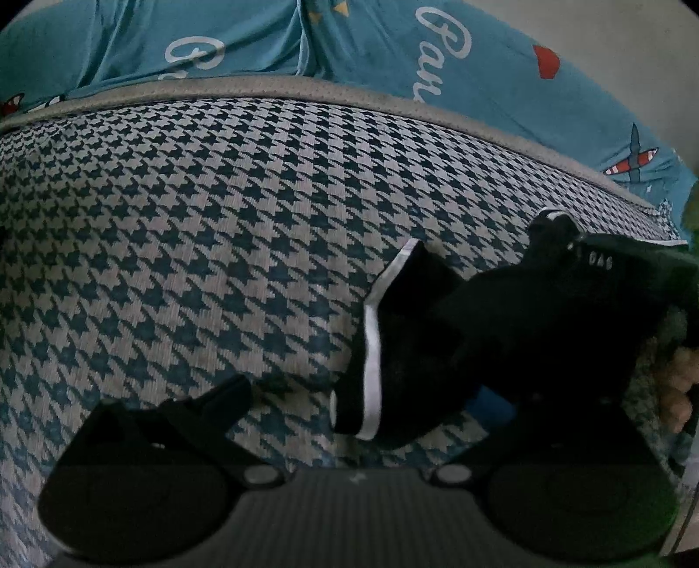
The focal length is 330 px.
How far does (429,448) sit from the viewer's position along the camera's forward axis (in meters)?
0.151

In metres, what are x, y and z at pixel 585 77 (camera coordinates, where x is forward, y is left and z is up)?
(0.324, -0.358, 0.348)

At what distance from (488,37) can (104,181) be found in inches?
17.29

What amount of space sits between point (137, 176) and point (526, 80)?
461 millimetres

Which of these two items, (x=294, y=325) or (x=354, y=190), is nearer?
(x=294, y=325)

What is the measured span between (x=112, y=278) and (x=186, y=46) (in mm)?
288

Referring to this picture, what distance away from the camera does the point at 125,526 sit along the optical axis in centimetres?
3.6

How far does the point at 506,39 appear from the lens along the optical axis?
285 mm

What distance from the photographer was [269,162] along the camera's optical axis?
0.227 meters

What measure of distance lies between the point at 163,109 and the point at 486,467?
1.201 ft

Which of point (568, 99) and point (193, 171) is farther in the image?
point (568, 99)

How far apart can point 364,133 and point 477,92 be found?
0.621 feet

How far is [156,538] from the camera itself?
36 mm

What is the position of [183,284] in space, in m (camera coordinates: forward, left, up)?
(0.164, 0.096, 0.009)

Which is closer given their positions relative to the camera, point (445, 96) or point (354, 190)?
point (354, 190)

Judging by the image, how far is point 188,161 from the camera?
21.0cm

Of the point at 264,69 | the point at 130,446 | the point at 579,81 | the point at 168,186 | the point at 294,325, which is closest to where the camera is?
the point at 130,446

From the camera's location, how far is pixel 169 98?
255 millimetres

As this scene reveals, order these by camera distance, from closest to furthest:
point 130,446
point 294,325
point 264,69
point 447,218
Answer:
point 130,446 < point 294,325 < point 447,218 < point 264,69

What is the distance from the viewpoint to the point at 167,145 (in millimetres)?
215

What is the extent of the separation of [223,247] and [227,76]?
23.9 centimetres

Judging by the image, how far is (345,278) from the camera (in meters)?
0.193

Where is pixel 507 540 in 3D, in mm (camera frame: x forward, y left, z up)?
(39, -25, -40)
